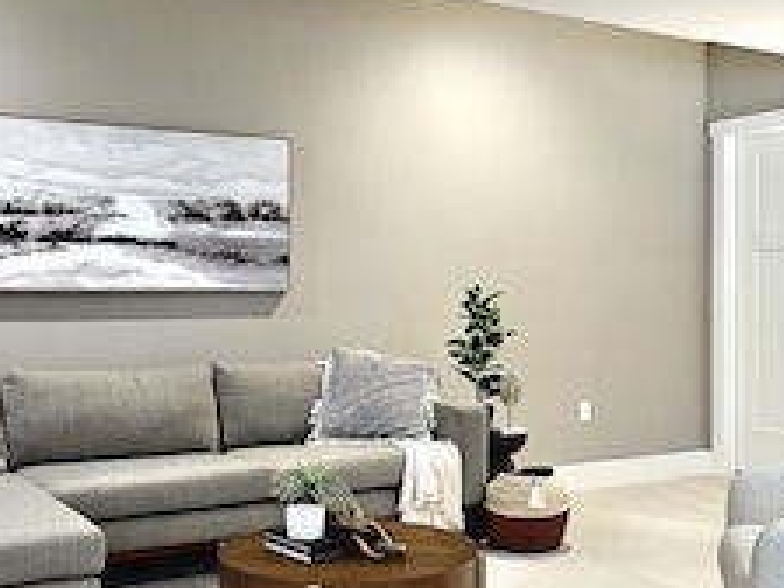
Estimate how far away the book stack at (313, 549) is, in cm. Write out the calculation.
Edges: (262, 545), (353, 548)
True span ≈ 28.2 cm
Apparent span = √((353 - 262)² + (548 - 545)²) = 91 px
Focal length ≈ 1090 px
Depth = focal length · true span / apparent span = 1090 · 28.2 / 91 = 337.8 cm
